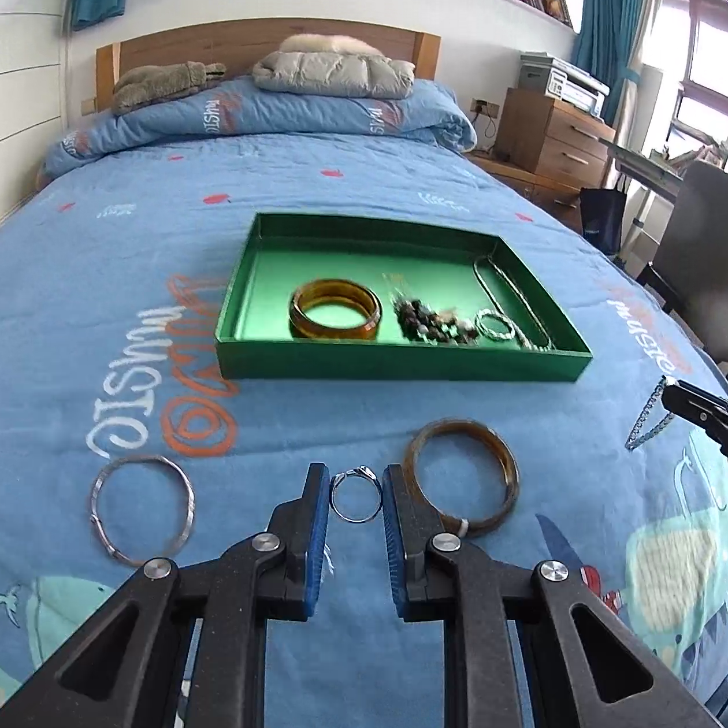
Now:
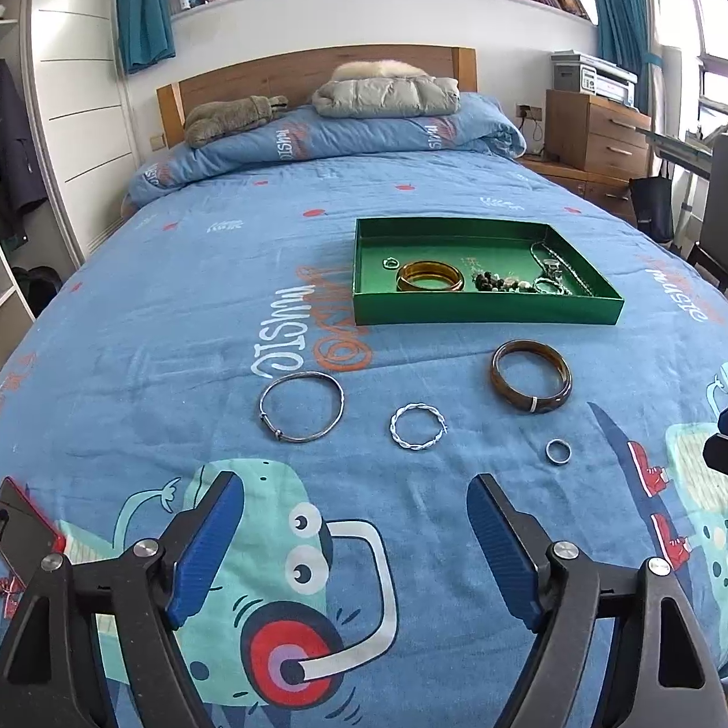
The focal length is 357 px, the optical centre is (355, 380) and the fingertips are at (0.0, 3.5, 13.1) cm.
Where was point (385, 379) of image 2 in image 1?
[250, 475]
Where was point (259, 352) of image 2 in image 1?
[99, 414]
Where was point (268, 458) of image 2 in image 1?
[103, 583]
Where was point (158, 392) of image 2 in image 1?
out of view
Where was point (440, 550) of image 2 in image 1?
[320, 722]
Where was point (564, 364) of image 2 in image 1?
[510, 456]
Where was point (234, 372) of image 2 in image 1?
[68, 443]
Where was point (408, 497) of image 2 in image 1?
[277, 658]
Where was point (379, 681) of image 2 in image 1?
out of view
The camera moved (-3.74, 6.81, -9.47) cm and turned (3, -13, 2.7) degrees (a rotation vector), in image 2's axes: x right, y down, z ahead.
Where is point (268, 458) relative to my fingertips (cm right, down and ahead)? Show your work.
Match in image 1: (103, 583)
Lens distortion: too large to triangulate
Depth by eye: about 25.1 cm
Right of the camera: about -6.3 cm
Down from the camera: about 5.7 cm
Offset = (right, down, depth) - fingertips = (-6.3, 5.7, 25.1) - (0.0, 3.5, 13.1) = (-6.3, 2.2, 12.0) cm
Between the fingers? no
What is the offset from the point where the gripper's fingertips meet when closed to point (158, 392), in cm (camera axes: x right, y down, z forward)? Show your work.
Match in image 1: out of view, so can't triangulate
Depth by eye: about 31.0 cm
Right of the camera: about -19.2 cm
Down from the camera: about 1.1 cm
Offset = (right, down, depth) - fingertips = (-19.2, 1.1, 31.0) - (0.0, 3.5, 13.1) = (-19.2, -2.4, 17.9) cm
Between the fingers? no
